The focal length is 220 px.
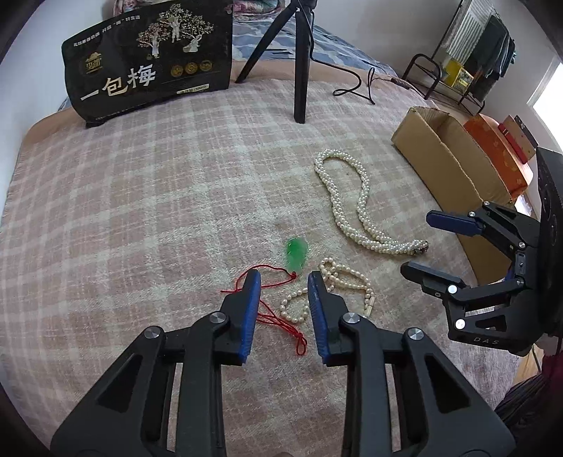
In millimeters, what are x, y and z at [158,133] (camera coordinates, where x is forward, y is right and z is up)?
(200, -139, 100)

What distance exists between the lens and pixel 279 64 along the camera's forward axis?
1.091ft

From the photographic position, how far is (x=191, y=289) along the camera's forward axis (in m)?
0.14

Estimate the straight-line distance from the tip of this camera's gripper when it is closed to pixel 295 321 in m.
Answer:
0.04

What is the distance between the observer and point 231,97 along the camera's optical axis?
25.3 cm

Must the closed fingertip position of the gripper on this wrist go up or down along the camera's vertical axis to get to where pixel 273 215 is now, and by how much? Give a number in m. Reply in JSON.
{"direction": "up", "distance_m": 0.040}

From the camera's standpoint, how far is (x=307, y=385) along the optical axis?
120 millimetres

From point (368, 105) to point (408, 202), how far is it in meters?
0.20

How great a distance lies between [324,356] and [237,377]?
90 millimetres

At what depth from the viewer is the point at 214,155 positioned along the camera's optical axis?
0.20m

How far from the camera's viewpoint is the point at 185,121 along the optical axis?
216mm

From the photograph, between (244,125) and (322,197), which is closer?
(322,197)

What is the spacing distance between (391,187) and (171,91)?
30.1cm

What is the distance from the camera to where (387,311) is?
15.5cm

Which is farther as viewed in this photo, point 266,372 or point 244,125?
point 244,125

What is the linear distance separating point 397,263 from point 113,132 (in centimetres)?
35.1

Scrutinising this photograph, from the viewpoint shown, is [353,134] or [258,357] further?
[353,134]

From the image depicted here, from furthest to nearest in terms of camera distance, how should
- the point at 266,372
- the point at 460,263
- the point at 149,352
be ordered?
the point at 460,263, the point at 266,372, the point at 149,352

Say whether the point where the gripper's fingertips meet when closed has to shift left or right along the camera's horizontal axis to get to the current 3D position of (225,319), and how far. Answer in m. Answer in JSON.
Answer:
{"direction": "left", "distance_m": 0.022}

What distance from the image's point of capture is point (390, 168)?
0.24 metres

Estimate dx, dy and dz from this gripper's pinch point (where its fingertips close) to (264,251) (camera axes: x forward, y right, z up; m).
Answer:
(0.032, -0.013, 0.013)

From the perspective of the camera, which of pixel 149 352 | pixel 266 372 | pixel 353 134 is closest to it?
pixel 149 352

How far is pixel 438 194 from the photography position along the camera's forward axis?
0.729 feet

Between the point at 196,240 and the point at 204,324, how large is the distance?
0.308 feet

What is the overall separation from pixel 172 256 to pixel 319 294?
0.11 metres

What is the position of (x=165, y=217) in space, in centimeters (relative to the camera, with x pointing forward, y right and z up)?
(15.8, -9.4, 0.4)

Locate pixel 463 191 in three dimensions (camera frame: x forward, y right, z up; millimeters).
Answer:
(184, 209, 35)
